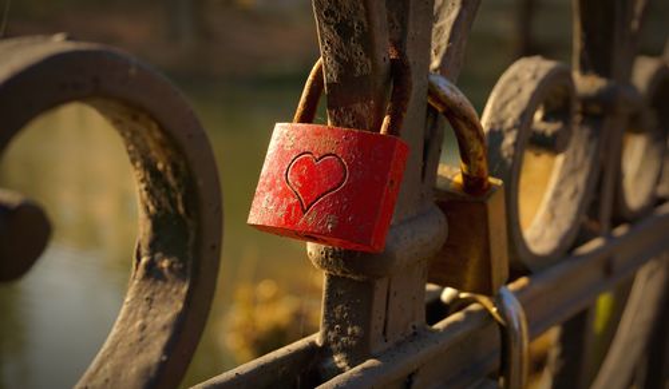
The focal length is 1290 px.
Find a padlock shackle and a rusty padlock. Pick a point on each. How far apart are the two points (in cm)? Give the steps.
Padlock shackle: pixel (462, 131), depth ≈ 43.3 cm
Rusty padlock: pixel (468, 203), depth ≈ 45.3 cm
Difference in the image plane ≈ 2.5 cm
Depth difference = 45.3 - 43.3 = 2.0 cm
Total distance = √(difference in the image plane² + depth difference²) = √(2.5² + 2.0²) = 3.2 cm
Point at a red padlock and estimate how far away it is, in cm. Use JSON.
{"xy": [333, 175], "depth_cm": 37.7}
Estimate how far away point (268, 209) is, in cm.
38.6
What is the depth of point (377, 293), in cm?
41.5
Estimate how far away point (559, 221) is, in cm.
56.7
